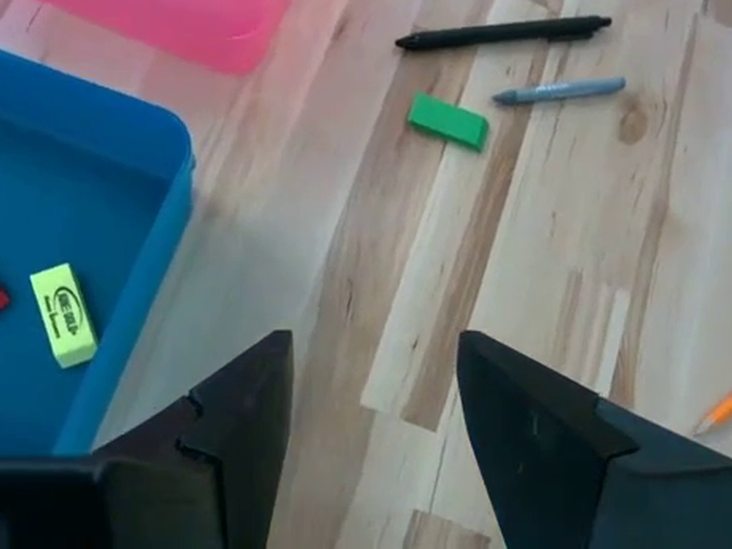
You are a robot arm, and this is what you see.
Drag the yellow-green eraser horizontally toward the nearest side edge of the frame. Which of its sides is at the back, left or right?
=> right
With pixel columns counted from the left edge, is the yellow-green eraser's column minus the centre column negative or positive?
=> negative
